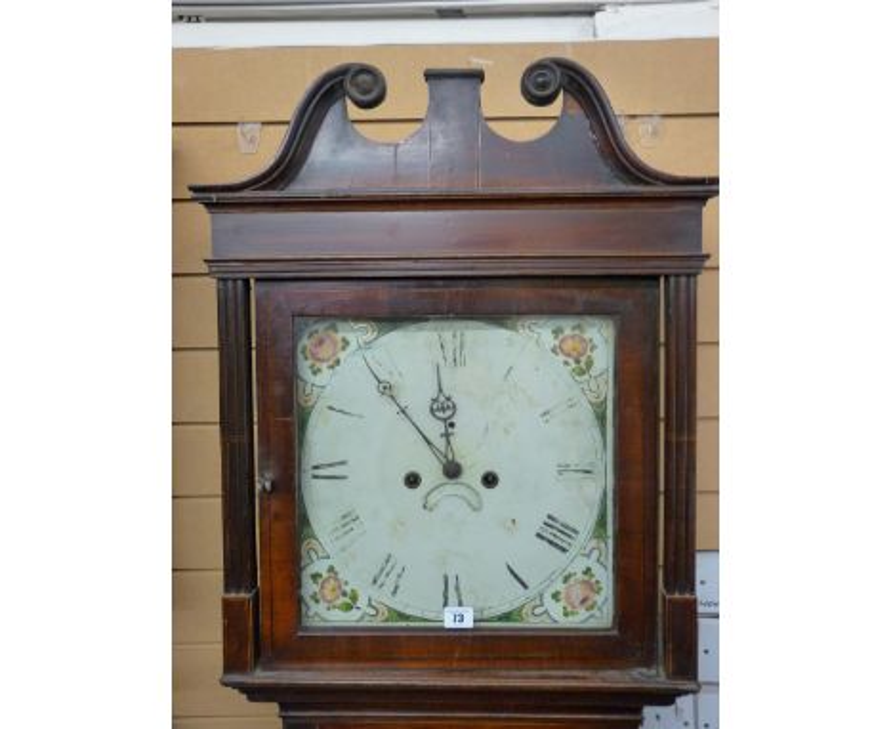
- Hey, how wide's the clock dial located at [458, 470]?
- About 0.33 m across.
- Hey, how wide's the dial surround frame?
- Somewhere near 0.42 m.
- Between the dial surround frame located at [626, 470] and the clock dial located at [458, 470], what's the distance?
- Looks like 0.18 m.
